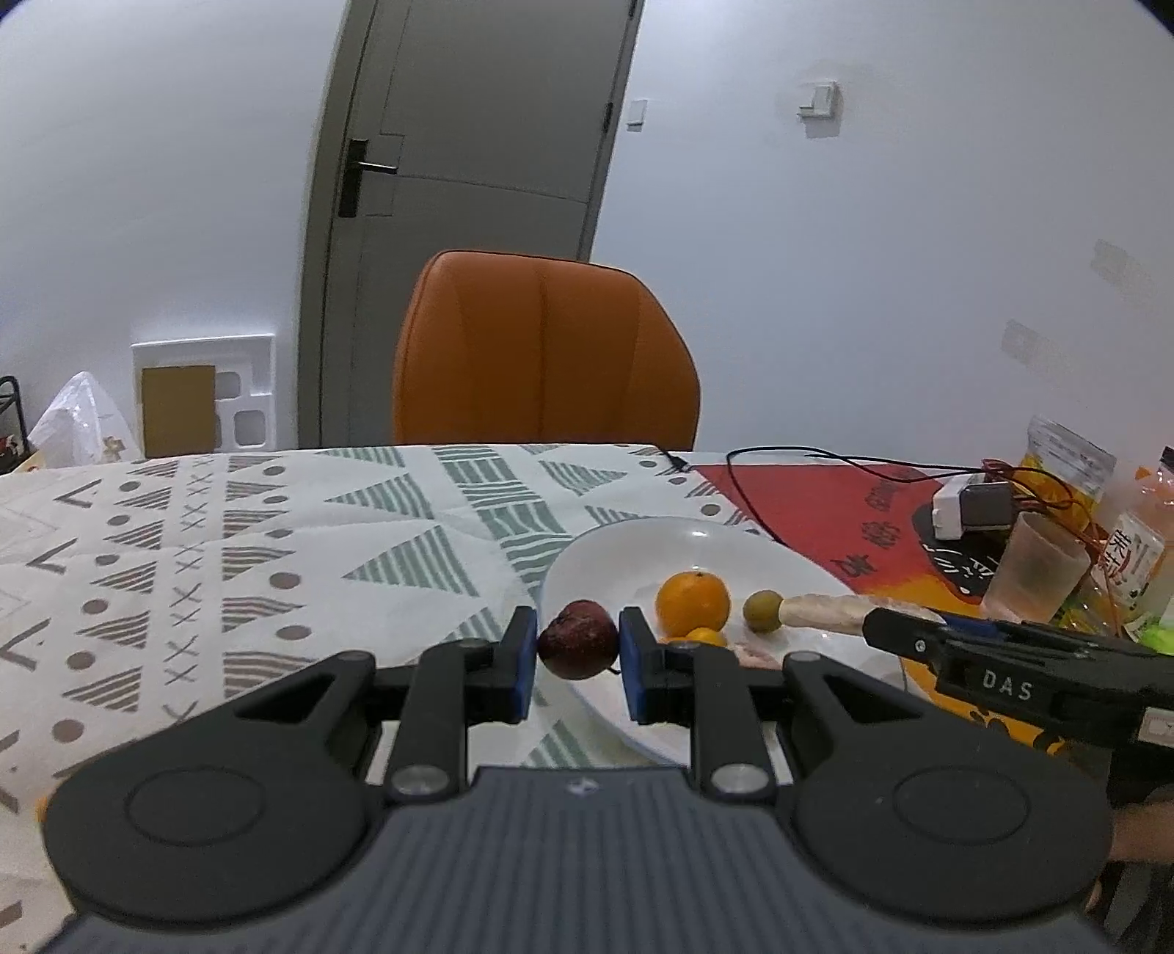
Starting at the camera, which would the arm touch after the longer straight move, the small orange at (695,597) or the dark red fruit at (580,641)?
The small orange.

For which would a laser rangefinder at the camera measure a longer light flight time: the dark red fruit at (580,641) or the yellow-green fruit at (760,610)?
The yellow-green fruit.

